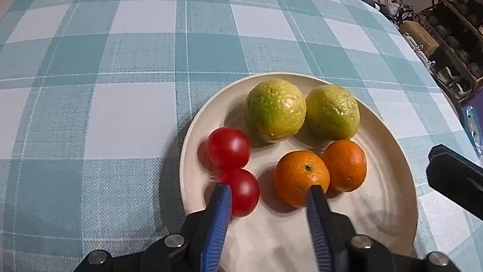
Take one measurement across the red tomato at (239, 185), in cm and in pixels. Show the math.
Real size ~ 3.0 cm
Endpoints: (234, 169), (249, 213)
Size in pixels = sqrt((249 - 234)**2 + (213 - 169)**2) = 46 px
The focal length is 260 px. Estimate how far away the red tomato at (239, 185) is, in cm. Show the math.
Depth = focal length * real size / size in pixels = 260 * 3.0 / 46 = 17.0 cm
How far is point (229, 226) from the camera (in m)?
0.17
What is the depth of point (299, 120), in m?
0.19
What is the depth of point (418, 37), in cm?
132.9
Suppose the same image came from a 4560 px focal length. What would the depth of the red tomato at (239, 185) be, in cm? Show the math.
Depth = focal length * real size / size in pixels = 4560 * 3.0 / 46 = 297.4 cm
